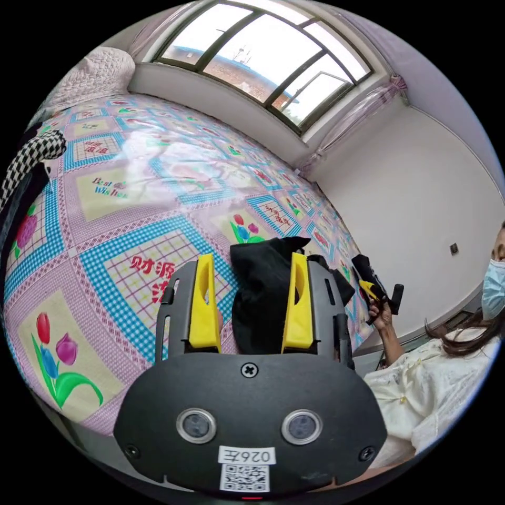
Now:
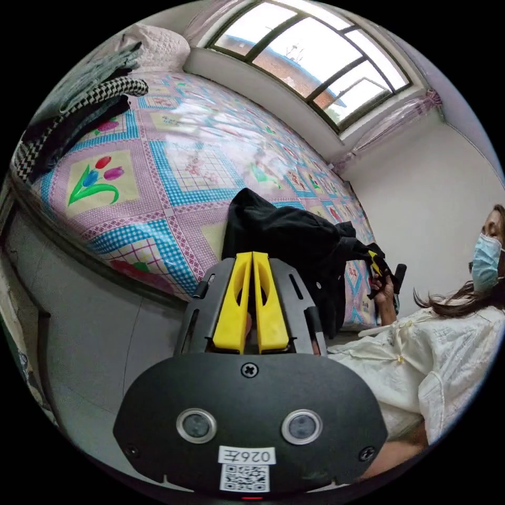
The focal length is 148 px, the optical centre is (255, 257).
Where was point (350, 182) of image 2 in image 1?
[317, 182]
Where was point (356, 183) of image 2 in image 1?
[324, 184]
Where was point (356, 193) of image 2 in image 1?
[326, 194]
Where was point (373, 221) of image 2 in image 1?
[349, 220]
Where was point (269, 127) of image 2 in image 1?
[230, 146]
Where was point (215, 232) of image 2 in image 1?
hidden
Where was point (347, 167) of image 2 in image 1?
[314, 169]
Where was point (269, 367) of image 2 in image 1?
on the gripper
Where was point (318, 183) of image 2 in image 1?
[297, 207]
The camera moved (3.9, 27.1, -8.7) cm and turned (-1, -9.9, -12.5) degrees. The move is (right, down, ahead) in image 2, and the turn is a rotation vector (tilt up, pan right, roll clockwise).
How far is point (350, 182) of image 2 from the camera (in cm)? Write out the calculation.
In image 1: (317, 182)
Lens distortion: too large to triangulate
Estimated depth ≈ 191.4 cm
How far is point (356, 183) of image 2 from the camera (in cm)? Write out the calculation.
In image 1: (324, 184)
Lens distortion: too large to triangulate
Estimated depth ≈ 180.5 cm
